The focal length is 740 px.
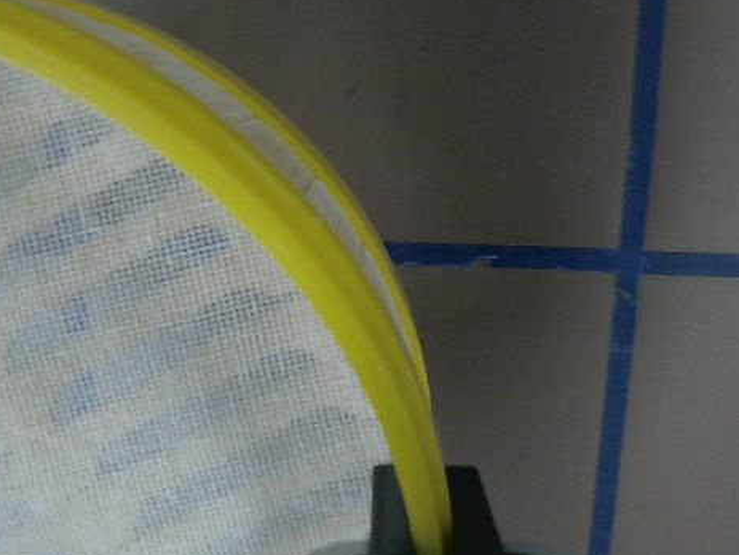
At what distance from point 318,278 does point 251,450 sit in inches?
2.37

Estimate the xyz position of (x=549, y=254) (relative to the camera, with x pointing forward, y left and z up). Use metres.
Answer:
(0.304, -0.074, 0.010)

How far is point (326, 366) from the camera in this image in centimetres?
15.0

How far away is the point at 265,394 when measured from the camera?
154mm

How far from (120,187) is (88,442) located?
0.185 feet

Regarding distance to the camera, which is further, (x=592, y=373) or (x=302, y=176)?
(x=592, y=373)

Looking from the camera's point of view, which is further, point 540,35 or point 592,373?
point 592,373

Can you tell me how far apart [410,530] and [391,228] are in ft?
0.606

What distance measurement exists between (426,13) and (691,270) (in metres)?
0.148

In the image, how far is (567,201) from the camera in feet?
0.975

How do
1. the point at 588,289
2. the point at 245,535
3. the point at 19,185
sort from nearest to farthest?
the point at 19,185 < the point at 245,535 < the point at 588,289

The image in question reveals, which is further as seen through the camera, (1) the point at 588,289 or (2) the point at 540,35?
(1) the point at 588,289

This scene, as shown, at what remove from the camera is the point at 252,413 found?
0.156m

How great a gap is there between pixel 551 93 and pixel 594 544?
0.205 m

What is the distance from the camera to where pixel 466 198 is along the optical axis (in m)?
0.299

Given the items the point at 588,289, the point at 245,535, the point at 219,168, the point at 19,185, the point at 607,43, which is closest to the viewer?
the point at 219,168

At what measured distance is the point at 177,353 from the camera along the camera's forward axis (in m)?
0.153

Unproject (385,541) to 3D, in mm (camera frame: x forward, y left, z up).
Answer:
(129, -3, -45)

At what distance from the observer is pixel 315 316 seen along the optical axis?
0.147m

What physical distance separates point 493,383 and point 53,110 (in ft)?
0.759

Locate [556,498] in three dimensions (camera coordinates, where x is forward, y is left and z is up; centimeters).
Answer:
(33.8, -8.4, -9.9)

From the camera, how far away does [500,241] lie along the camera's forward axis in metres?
0.304

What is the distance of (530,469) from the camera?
1.098ft
